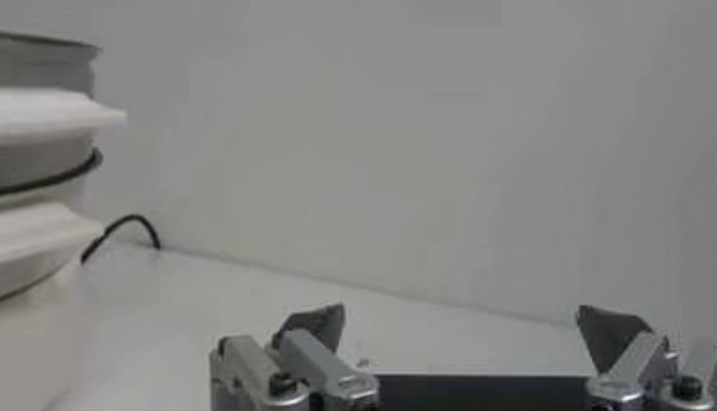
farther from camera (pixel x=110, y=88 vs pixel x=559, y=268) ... pixel x=110, y=88
